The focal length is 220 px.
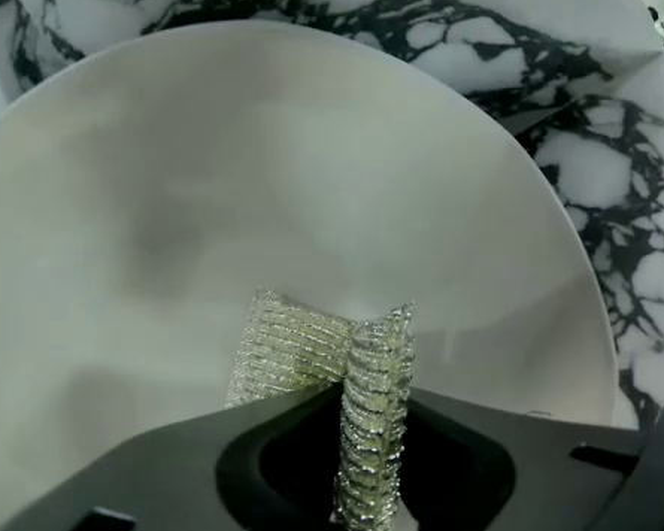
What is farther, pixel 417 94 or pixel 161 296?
pixel 161 296

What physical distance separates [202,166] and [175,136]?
20 mm

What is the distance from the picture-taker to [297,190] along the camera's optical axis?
109 millimetres

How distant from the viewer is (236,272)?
0.114 meters

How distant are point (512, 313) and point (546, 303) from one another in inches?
0.71

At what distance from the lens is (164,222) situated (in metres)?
0.103

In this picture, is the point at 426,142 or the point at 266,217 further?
the point at 266,217

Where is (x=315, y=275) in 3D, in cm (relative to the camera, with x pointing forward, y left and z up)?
(11.9, 0.9, -0.5)

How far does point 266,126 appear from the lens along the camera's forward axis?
0.308ft

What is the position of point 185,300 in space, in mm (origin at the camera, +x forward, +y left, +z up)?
(109, 77, -18)

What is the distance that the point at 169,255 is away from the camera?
10.6 centimetres

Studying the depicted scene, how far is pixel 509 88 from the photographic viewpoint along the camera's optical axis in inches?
3.50

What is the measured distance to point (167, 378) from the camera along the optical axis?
0.338 feet

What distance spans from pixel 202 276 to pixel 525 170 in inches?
6.40

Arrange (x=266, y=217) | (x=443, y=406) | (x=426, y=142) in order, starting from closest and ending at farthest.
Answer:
(x=443, y=406)
(x=426, y=142)
(x=266, y=217)

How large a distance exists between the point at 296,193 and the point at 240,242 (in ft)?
0.123

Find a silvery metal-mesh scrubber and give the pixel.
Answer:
(294, 354)

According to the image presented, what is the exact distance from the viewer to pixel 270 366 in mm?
112
